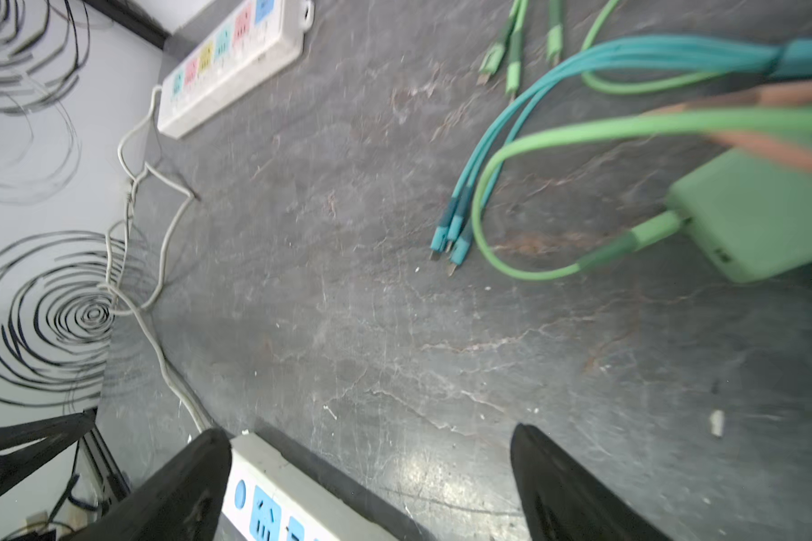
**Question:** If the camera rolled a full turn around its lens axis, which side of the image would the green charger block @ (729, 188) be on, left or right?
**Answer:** right

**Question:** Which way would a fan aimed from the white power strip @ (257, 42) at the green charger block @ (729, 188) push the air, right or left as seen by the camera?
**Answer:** right

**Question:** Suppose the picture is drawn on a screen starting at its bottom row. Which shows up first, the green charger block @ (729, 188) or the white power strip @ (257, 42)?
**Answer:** the green charger block

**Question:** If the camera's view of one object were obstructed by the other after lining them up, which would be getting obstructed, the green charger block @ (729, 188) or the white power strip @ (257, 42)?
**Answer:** the white power strip

